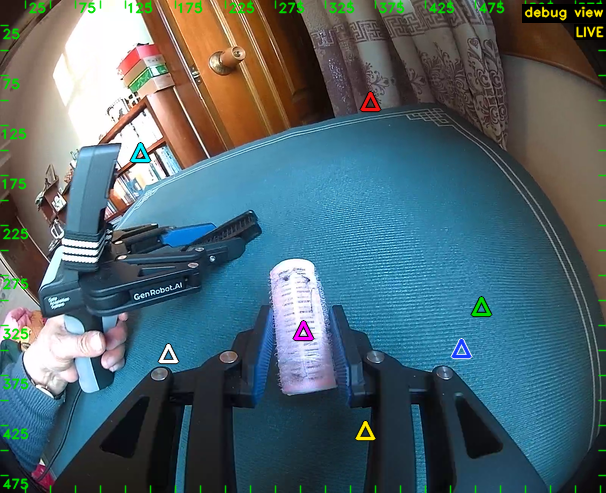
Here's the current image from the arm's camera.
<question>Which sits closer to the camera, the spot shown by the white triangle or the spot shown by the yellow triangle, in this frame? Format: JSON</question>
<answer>{"result": "spot shown by the yellow triangle"}</answer>
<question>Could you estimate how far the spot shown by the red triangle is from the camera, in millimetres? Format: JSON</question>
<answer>{"result_mm": 414}</answer>
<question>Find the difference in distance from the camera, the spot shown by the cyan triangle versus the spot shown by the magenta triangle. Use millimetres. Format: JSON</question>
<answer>{"result_mm": 978}</answer>
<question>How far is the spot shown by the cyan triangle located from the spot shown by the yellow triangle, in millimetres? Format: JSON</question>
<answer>{"result_mm": 1580}</answer>
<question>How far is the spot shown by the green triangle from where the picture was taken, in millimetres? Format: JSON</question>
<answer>{"result_mm": 103}</answer>
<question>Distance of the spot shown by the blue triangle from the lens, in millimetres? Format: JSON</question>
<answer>{"result_mm": 94}</answer>
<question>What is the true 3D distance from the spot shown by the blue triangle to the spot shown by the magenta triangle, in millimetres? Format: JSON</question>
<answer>{"result_mm": 87}</answer>
